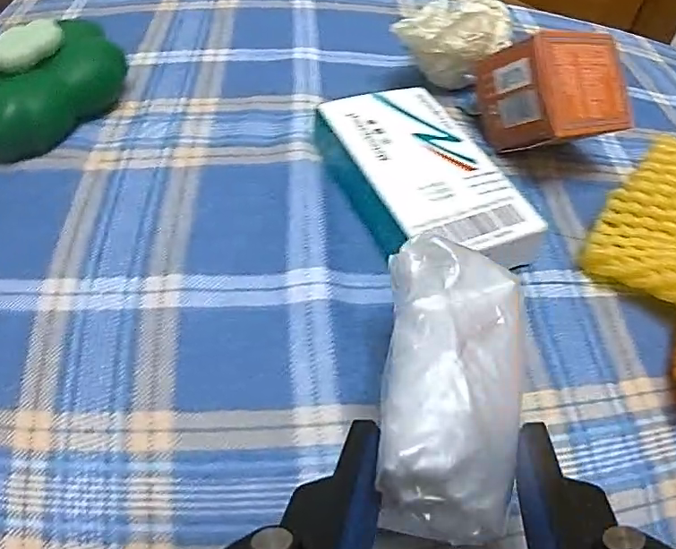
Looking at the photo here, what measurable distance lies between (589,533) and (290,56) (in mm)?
259

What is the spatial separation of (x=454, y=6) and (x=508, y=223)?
12.5 centimetres

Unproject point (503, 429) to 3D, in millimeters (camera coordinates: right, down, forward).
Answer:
(35, 34, 112)

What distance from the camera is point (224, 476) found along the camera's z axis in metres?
0.137

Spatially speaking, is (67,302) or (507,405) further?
(67,302)

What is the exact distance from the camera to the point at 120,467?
0.136 metres

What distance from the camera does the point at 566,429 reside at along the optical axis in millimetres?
151

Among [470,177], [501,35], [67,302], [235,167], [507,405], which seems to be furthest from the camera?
[501,35]

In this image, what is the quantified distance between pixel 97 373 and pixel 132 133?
11.4 centimetres

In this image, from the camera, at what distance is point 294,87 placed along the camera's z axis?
0.827ft

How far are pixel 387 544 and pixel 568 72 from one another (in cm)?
18.1

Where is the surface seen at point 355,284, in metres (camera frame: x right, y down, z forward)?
(0.006, 0.003, 0.180)

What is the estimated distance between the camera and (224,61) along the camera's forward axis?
0.264m

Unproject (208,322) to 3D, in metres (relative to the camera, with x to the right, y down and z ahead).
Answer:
(-0.041, 0.014, 0.167)

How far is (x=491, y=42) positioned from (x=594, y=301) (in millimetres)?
134

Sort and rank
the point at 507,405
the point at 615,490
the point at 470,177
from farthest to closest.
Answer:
the point at 470,177
the point at 615,490
the point at 507,405

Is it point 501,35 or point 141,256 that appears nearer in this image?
point 141,256

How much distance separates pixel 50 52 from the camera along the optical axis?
8.26 inches

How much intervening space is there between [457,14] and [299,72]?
0.081 metres

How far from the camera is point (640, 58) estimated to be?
1.097ft

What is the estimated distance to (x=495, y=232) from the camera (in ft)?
0.570

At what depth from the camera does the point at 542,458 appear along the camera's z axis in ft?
0.321

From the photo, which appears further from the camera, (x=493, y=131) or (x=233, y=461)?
(x=493, y=131)
